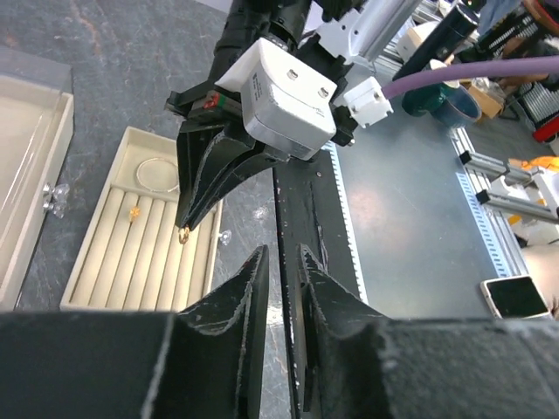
Which one is less deep in the scene, point (237, 288) or point (275, 307)? point (237, 288)
What's the depth of point (171, 19) in this frame? 60.9 cm
What distance separates point (491, 150) from the camera? 284.0 cm
Tell me the distance between the camera and point (469, 106). 86.2 cm
Which lies at a shorter distance from the camera: point (265, 138) or point (292, 234)? point (265, 138)
How far is point (265, 138) away from point (275, 307)? 30.1 cm
